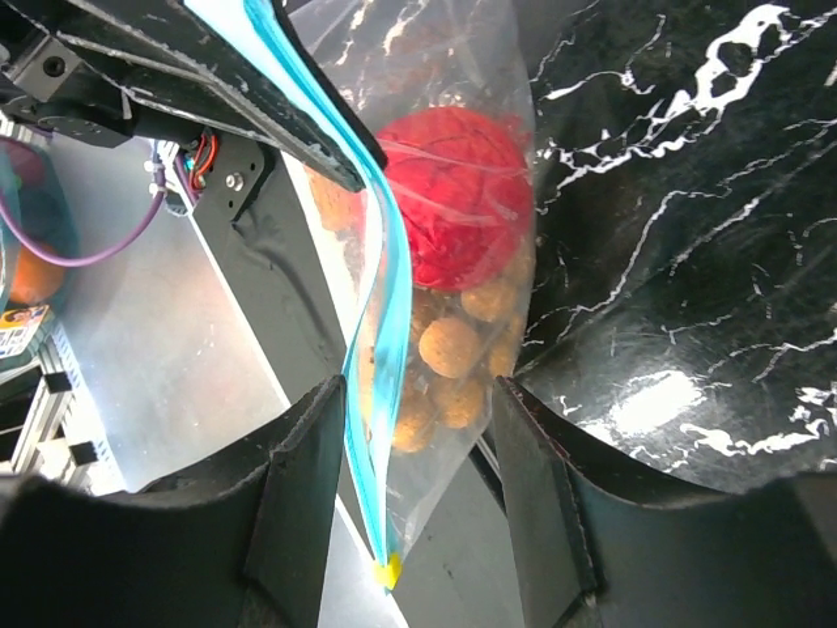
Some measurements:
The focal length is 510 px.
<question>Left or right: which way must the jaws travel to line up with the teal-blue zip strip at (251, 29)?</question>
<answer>left</answer>
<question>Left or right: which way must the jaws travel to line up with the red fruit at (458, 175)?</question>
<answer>right</answer>
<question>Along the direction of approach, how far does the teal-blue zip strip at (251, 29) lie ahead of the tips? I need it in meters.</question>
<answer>0.028</answer>
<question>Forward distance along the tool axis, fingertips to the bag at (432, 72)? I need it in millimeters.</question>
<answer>218</answer>
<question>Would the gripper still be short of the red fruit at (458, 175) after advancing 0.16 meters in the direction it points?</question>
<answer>No.</answer>
